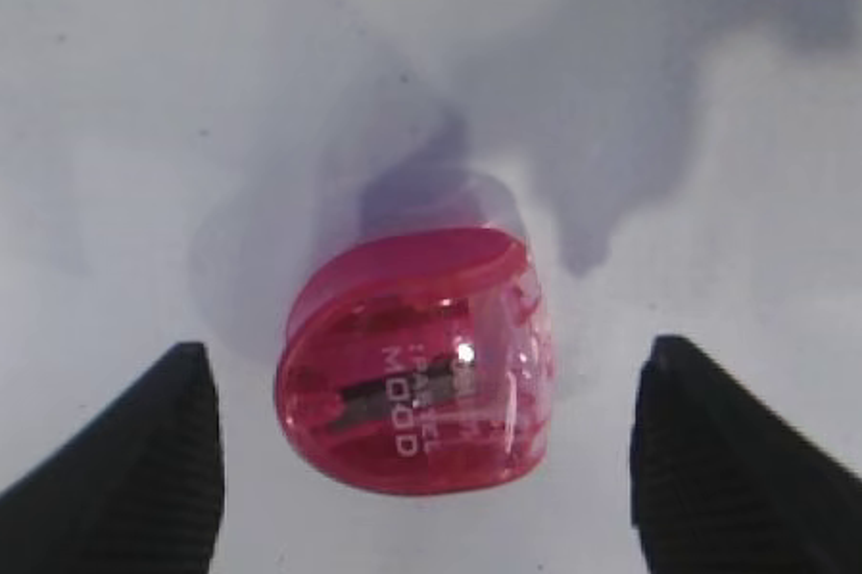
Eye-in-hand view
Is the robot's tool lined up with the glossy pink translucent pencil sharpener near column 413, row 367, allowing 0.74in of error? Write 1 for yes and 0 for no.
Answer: 1
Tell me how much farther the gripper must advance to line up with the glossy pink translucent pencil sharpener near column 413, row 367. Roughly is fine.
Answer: ~1cm
